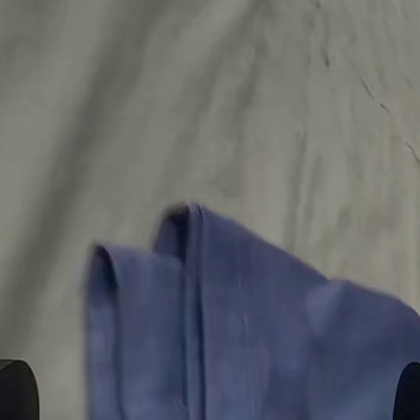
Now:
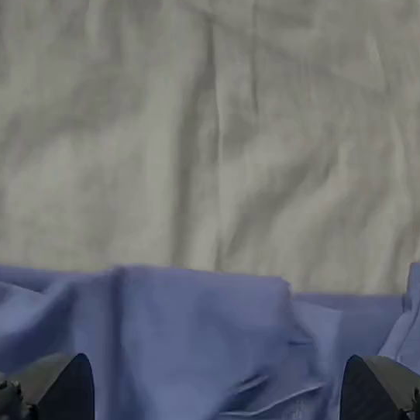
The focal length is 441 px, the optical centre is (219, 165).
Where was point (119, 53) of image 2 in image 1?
[387, 172]
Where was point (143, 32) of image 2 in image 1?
[392, 158]
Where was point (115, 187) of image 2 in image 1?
[392, 267]
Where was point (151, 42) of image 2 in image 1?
[395, 167]
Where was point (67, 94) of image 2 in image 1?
[375, 195]
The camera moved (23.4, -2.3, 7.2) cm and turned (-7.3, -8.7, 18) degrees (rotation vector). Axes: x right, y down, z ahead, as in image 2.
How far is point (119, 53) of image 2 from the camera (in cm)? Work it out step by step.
In image 1: (387, 172)
Lens distortion: too large to triangulate
Depth ≈ 24.6 cm
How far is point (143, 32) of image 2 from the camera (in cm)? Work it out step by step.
In image 1: (392, 158)
Lens distortion: too large to triangulate
Depth ≈ 26.2 cm
